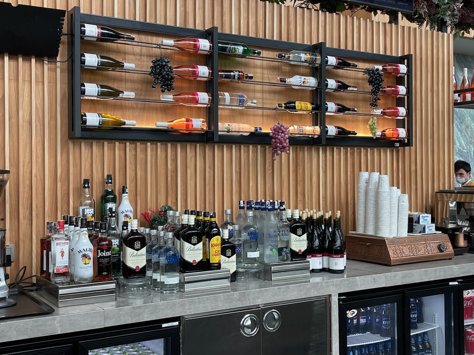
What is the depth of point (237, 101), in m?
3.320
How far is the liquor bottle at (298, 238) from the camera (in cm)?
295.7
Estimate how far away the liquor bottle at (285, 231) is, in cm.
299.2
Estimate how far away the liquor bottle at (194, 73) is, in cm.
314.3
